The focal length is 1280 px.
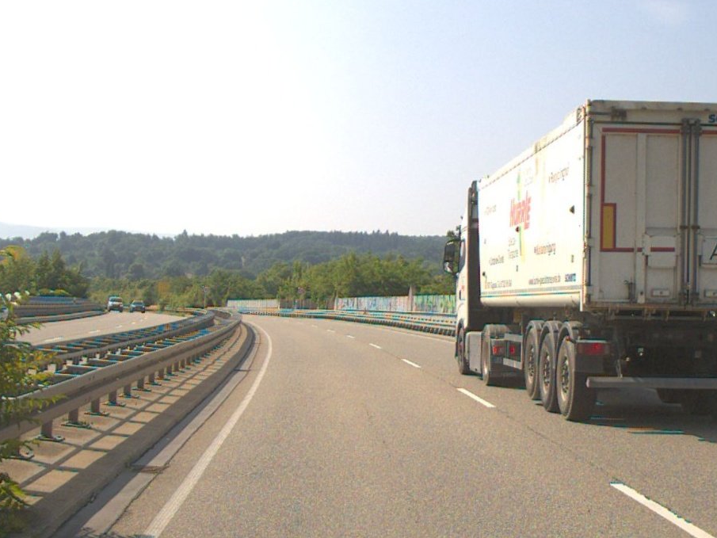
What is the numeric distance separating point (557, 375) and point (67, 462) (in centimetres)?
842

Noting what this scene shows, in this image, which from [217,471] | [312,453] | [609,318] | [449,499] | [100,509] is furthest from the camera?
[609,318]

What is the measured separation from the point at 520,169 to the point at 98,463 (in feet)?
36.7

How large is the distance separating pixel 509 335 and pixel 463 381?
7.65 feet

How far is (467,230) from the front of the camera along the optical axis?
2758 centimetres

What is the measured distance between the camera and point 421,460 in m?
12.3

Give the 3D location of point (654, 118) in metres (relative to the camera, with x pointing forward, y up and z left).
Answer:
(14.63, 1.64, -3.39)

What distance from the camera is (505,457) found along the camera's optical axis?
1259 centimetres

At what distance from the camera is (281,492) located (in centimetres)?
1015

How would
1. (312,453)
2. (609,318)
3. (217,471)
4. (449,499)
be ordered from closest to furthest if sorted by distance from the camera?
1. (449,499)
2. (217,471)
3. (312,453)
4. (609,318)

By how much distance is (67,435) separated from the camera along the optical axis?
1276 cm

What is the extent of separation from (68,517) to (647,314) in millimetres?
9780

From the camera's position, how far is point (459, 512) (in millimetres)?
9268

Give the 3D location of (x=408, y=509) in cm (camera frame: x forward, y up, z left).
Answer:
(940, -169, -37)

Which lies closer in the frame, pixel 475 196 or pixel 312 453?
pixel 312 453

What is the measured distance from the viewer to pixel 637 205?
14.7m

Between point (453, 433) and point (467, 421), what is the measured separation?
143 centimetres

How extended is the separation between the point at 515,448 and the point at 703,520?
4.43 metres

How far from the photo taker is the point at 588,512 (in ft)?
30.6

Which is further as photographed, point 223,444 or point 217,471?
point 223,444

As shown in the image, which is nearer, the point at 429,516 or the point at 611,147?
the point at 429,516

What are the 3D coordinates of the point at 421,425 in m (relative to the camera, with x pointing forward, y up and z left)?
(15.69, -1.84, -0.77)

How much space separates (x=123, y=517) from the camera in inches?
356
